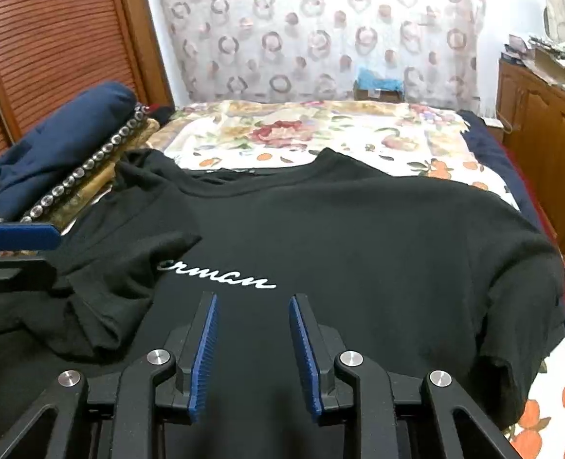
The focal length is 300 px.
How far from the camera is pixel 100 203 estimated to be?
0.308 metres

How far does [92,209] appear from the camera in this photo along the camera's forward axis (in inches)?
12.06

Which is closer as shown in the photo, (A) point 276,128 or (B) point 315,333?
(B) point 315,333

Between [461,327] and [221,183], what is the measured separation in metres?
0.264

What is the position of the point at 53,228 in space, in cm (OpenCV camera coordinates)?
(-15.2, 0.0, 15.8)

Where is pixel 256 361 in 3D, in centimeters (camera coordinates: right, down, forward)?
(-1.4, 7.7, 16.4)

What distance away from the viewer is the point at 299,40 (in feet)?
5.648

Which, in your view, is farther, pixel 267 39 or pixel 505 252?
pixel 267 39

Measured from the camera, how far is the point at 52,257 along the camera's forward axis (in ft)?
0.803

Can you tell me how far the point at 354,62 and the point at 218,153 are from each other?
1.775 m

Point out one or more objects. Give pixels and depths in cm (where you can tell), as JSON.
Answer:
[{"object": "black T-shirt", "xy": [358, 232], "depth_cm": 23.0}, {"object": "floral bedspread", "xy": [309, 129], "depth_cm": 112.5}, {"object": "slatted wooden wardrobe", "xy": [17, 23]}]

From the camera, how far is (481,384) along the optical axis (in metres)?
0.117

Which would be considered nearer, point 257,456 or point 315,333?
point 315,333

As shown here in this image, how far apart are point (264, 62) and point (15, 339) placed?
6.976 feet

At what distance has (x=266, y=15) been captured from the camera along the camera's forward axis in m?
1.644

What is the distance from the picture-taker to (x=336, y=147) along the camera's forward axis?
3.256 ft

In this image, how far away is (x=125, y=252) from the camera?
0.227 m

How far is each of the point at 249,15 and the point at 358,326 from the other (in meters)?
2.132
